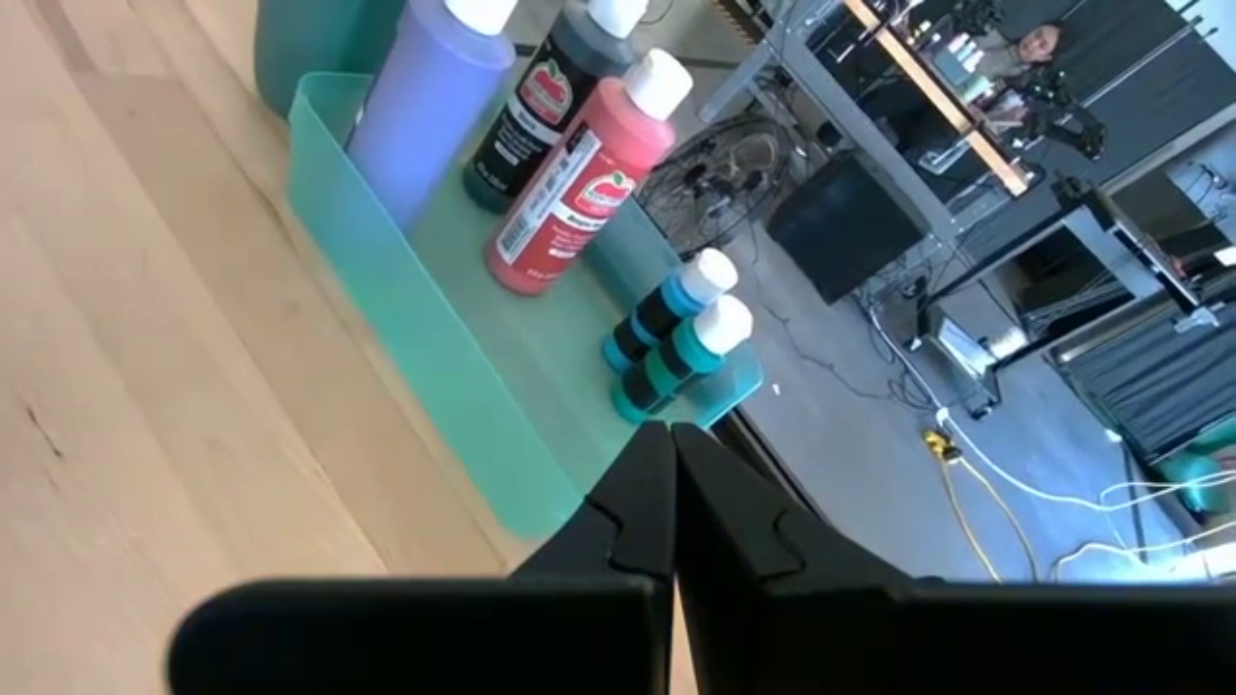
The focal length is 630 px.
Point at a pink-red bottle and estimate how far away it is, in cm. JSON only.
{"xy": [615, 143], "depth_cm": 32.0}
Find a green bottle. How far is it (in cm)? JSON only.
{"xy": [319, 35], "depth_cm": 31.7}
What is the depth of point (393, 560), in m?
0.268
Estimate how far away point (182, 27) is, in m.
0.358
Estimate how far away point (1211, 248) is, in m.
2.520
